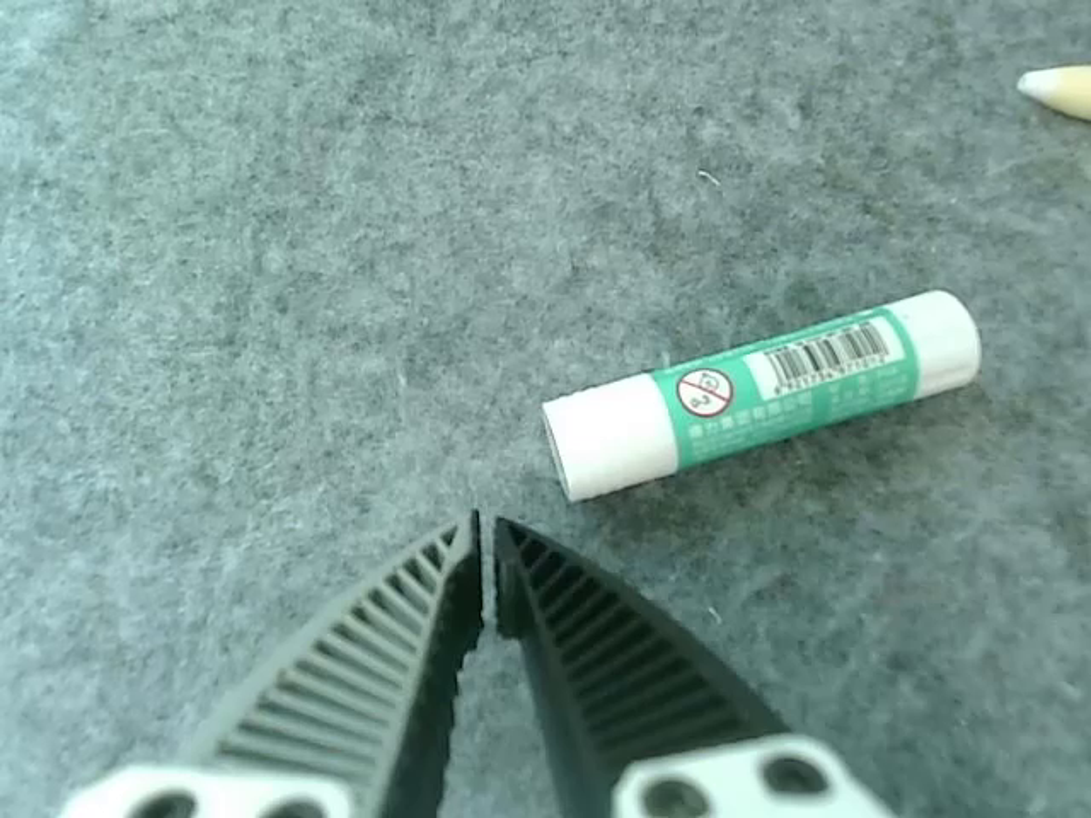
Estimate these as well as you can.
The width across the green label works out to 18 millimeters.
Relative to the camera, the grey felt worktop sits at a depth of 167 millimeters.
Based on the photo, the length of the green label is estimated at 46 millimeters.
